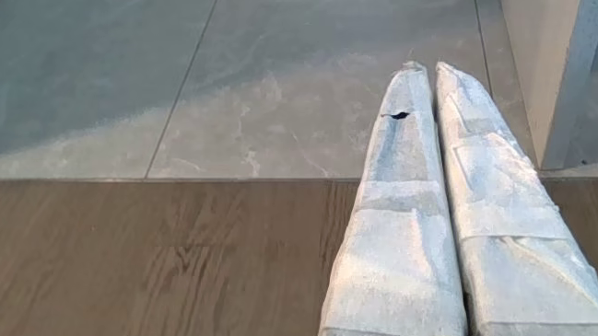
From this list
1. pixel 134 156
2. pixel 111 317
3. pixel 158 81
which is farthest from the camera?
pixel 158 81

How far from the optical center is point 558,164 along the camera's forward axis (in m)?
0.946

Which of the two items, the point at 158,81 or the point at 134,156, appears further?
the point at 158,81

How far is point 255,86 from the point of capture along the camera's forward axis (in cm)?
120.0

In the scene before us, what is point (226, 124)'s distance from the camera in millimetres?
1134

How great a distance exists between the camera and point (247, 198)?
1.008 m

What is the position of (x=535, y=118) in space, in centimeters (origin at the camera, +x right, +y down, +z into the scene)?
(40.1, -8.3, 97.5)

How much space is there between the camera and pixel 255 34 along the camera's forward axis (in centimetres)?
131.9

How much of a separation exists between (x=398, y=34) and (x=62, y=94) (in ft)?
2.274

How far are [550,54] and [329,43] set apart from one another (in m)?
0.521

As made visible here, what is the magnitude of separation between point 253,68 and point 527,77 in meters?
0.544

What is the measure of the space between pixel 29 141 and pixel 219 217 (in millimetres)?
422

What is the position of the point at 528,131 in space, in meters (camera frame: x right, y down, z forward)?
(0.408, -0.064, 1.025)

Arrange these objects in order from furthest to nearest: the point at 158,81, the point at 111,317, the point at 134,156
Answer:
the point at 158,81
the point at 134,156
the point at 111,317

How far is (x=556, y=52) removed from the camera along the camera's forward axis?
83.6cm

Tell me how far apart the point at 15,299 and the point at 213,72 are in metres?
0.541

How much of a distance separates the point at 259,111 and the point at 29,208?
1.350 ft

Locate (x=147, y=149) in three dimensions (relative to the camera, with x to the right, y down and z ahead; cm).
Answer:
(-26.5, -3.5, 111.1)

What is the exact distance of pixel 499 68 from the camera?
115.4 cm

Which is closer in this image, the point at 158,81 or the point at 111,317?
the point at 111,317

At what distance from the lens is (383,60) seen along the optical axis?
1.211 m

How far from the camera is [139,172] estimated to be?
107.5 cm
